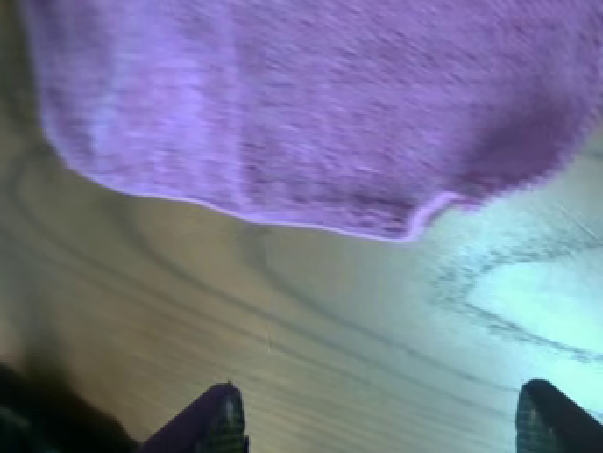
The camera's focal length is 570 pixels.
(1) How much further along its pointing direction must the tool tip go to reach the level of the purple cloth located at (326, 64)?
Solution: roughly 5.1 inches
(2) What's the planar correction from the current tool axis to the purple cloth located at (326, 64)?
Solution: left by 0.7 inches, up by 1.5 inches
